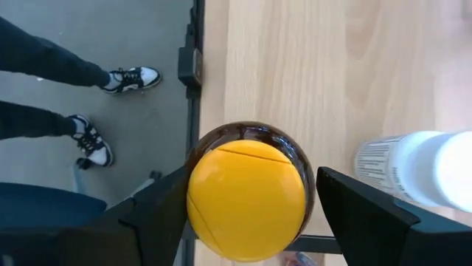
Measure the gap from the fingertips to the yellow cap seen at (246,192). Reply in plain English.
Straight-line range from the fingertips to the yellow cap seen at (246,192): 1.0 inches.
